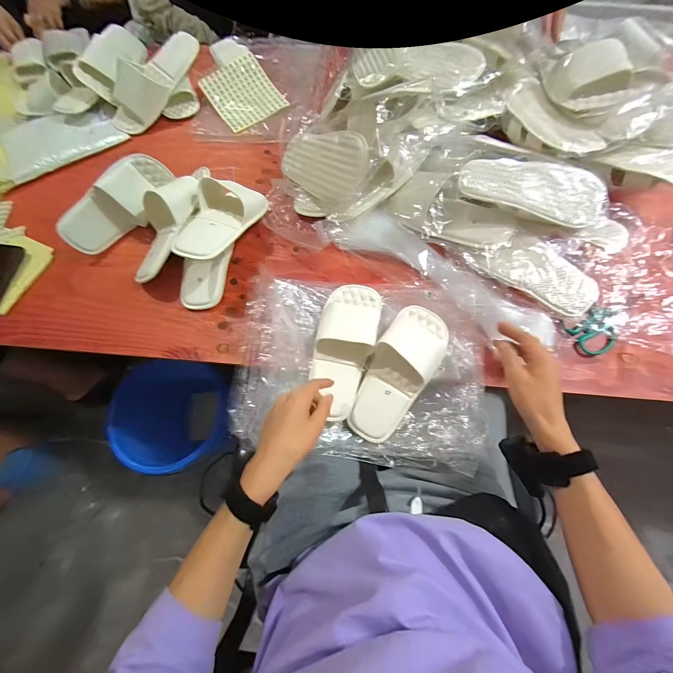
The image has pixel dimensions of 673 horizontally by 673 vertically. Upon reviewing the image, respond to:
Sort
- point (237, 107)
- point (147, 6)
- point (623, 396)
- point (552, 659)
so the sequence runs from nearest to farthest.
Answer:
point (552, 659), point (623, 396), point (237, 107), point (147, 6)

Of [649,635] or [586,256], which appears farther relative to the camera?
[586,256]

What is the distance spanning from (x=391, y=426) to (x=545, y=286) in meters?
0.340

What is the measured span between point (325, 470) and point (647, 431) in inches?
43.33

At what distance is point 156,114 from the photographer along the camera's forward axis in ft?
2.323

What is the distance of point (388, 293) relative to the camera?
529 mm

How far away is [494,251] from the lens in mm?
495

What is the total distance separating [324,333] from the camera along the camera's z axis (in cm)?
49.5

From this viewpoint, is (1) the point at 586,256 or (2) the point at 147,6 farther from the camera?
(2) the point at 147,6

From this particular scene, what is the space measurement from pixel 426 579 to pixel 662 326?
0.493m

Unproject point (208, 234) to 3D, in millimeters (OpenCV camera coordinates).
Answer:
(-223, -178, 512)

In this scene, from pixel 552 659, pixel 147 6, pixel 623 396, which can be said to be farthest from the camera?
pixel 147 6

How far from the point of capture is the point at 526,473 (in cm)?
37.5

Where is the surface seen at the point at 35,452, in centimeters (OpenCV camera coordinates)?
(-97.8, 37.6, 95.5)

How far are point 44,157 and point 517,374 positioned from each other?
3.421ft

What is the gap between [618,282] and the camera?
1.574 feet

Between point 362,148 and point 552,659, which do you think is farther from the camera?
point 362,148

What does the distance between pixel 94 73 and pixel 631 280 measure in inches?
47.40

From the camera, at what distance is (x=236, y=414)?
17.79 inches

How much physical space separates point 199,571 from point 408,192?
64.3cm

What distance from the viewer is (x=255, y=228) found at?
604 millimetres

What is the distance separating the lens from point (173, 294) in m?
0.552

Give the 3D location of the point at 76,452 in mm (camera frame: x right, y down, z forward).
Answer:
(-935, 416, 1055)
